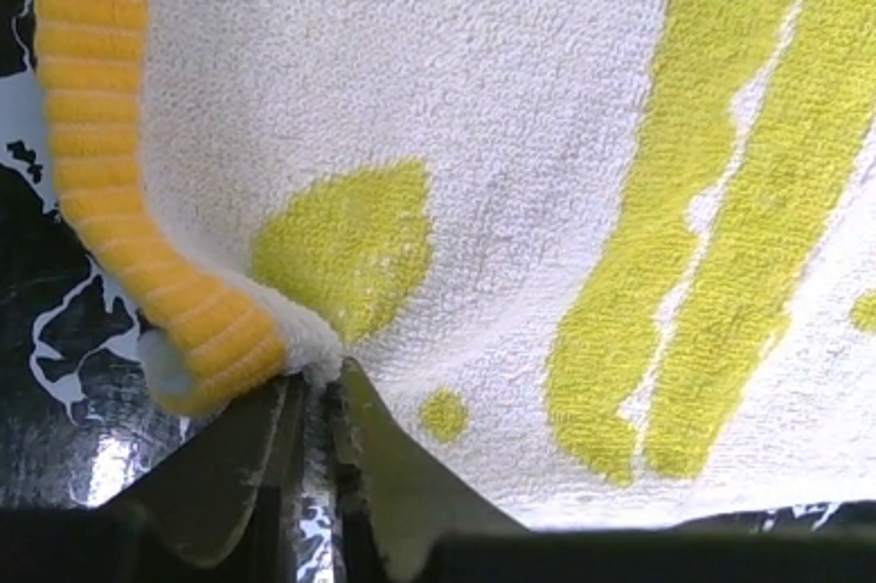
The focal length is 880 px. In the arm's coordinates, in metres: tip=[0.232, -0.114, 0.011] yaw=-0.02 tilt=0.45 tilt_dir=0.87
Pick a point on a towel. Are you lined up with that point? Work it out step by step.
Towel: at (570, 70)
Where the gripper would land: (304, 354)
Error right in the picture ≈ 0.045 m
Error up in the picture ≈ 0.047 m
Picture right, in the arm's axes = (cos(yaw), sin(yaw)) = (cos(-0.02), sin(-0.02)) = (1.000, -0.020)
Picture up, in the arm's axes = (-sin(yaw), cos(yaw)) = (0.020, 1.000)
Move = error right · picture right + error up · picture up = 0.045 · (1.000, -0.020) + 0.047 · (0.020, 1.000) = (0.046, 0.046) m
Goal = tip + move = (0.232, -0.114) + (0.046, 0.046) = (0.278, -0.068) m
Distance to move = √(0.046² + 0.046²) = 0.065 m
Lined up (within 0.02 m)? 0.065 ≥ 0.02, so no
